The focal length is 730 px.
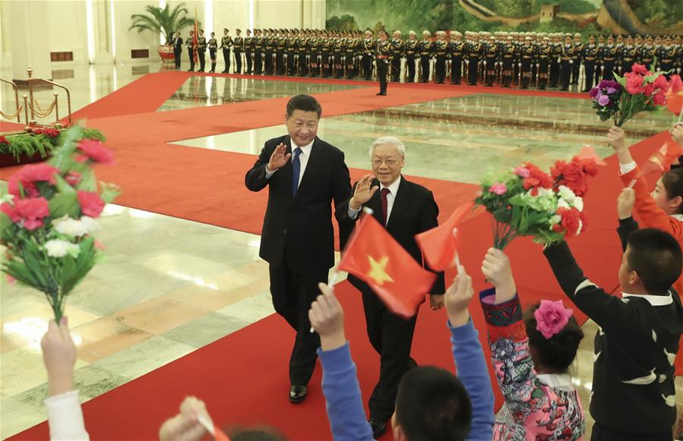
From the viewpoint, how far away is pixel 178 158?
1026 cm

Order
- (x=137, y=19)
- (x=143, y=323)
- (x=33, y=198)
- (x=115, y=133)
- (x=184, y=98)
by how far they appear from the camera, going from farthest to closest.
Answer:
(x=137, y=19) → (x=184, y=98) → (x=115, y=133) → (x=143, y=323) → (x=33, y=198)

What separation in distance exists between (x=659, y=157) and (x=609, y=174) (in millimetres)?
5970

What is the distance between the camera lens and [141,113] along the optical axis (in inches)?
588

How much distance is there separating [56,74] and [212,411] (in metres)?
23.9

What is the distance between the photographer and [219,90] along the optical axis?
2031cm

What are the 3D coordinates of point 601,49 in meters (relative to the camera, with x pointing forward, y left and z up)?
(21.94, -7.86, 5.17)

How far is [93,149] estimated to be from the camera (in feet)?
6.23

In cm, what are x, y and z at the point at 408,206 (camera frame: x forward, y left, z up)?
(349, -32, 7)

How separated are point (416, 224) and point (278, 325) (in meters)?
1.64

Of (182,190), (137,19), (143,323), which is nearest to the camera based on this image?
(143,323)

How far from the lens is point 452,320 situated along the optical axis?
1930mm

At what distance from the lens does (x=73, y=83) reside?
21578mm

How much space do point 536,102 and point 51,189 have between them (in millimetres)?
18298

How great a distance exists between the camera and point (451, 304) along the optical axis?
188cm

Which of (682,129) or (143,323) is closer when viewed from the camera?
(682,129)

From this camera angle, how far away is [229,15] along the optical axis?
30.9 m

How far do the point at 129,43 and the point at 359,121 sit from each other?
762 inches

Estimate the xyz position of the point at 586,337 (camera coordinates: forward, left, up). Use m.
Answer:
(4.74, -1.60, -0.77)

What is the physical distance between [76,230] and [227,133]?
11.1 metres

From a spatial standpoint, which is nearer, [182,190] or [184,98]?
[182,190]

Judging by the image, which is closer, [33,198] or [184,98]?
[33,198]

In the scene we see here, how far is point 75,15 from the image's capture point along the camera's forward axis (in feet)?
93.2
